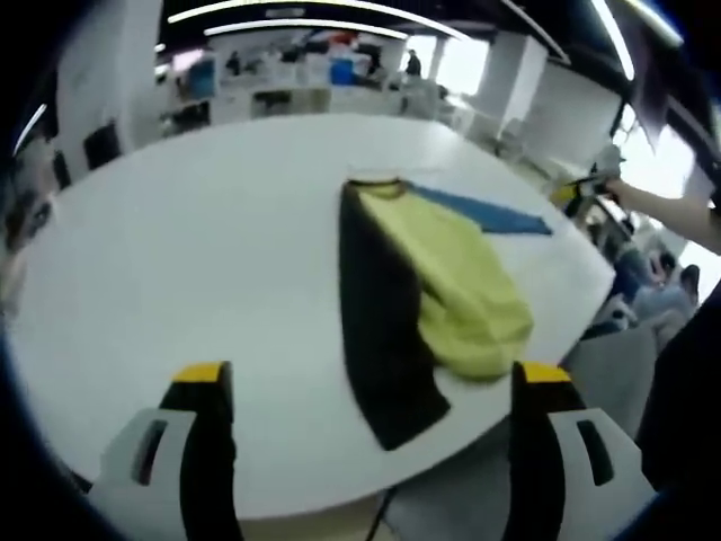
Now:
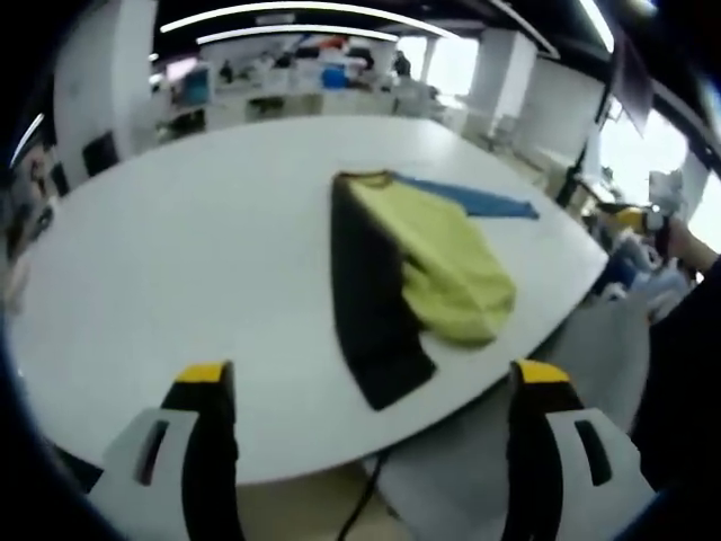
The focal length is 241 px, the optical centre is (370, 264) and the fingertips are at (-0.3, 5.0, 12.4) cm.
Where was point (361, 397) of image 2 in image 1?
[370, 436]
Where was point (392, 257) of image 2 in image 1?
[405, 281]
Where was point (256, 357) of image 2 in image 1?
[258, 372]
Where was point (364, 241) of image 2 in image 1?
[374, 259]
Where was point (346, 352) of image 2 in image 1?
[354, 383]
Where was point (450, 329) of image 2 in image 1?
[464, 363]
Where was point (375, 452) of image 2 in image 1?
[383, 490]
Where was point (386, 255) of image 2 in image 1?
[398, 275]
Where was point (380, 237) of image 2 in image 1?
[391, 256]
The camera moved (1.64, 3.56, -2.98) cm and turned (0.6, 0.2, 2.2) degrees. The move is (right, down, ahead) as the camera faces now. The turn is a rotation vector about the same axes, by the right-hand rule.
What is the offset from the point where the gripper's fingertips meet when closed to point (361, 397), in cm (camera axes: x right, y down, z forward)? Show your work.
In image 1: (370, 436)
Lens distortion: too large to triangulate
Depth by eye: about 22.2 cm
Right of the camera: about -0.9 cm
Down from the camera: about 13.8 cm
From the fingertips = (right, down, depth) - fingertips = (-0.9, 13.8, 22.2) - (-0.3, 5.0, 12.4) = (-0.6, 8.8, 9.8) cm
Between the fingers? no
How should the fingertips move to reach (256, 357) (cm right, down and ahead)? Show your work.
In image 1: (258, 372)
Lens distortion: too large to triangulate
Depth by eye: about 23.3 cm
Right of the camera: about -12.7 cm
Down from the camera: about 10.5 cm
From the fingertips = (right, down, depth) - fingertips = (-12.7, 10.5, 23.3) - (-0.3, 5.0, 12.4) = (-12.4, 5.5, 10.9) cm
Between the fingers? no
